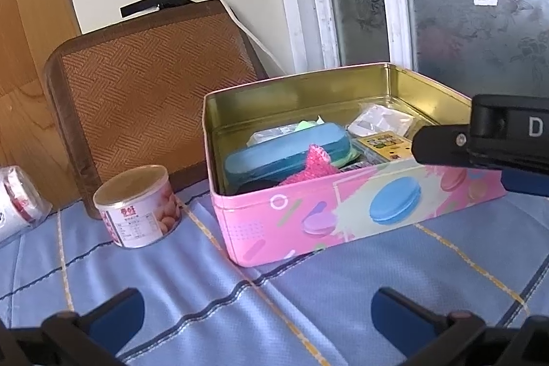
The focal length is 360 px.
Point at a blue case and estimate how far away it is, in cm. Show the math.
Location: (271, 160)
Opposite edges: (226, 176), (348, 137)
Size in the image = √((348 − 226)² + (176 − 137)²) = 128 px
Real size ≈ 13.8 cm
Distance from the camera = focal length × real size / size in the image = 360 × 13.8 / 128 = 38.8 cm
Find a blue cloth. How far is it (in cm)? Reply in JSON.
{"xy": [214, 332], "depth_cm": 24.4}
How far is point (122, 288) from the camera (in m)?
0.30
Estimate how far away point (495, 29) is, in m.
0.37
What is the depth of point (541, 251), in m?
0.25
